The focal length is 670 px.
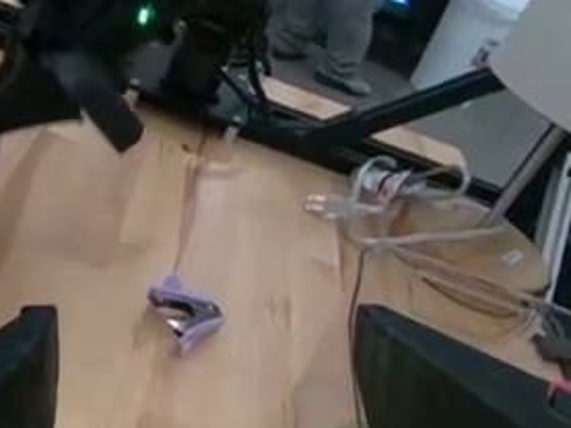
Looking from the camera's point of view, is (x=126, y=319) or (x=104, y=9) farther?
(x=126, y=319)

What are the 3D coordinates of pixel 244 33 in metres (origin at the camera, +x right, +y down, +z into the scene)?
(-0.042, -0.173, 0.647)

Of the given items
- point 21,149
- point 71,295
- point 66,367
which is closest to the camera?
point 66,367

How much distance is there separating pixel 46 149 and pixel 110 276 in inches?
6.02

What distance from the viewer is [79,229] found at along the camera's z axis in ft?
1.55

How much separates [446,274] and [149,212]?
0.876 feet

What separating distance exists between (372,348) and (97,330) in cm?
33.5

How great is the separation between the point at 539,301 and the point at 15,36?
0.50m

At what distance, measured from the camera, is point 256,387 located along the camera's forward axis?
42.9cm

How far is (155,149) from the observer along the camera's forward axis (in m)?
0.61

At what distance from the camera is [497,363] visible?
0.290ft

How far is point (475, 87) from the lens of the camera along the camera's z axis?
0.67 metres

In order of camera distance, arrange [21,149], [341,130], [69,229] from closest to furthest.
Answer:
[69,229]
[21,149]
[341,130]

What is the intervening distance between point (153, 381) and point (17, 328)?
31.8 centimetres

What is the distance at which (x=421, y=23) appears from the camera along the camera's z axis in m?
3.87

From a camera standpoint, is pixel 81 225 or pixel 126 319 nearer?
pixel 126 319

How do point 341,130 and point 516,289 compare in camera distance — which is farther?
point 341,130

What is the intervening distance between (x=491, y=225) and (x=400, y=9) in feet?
11.21

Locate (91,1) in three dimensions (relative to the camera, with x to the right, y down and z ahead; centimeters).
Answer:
(-11.2, -12.4, 37.4)

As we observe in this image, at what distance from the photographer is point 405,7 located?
3857 millimetres

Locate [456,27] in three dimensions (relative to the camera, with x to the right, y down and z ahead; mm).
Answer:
(823, -932, 3575)

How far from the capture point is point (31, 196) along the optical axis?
0.48 meters

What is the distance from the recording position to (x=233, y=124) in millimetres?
676
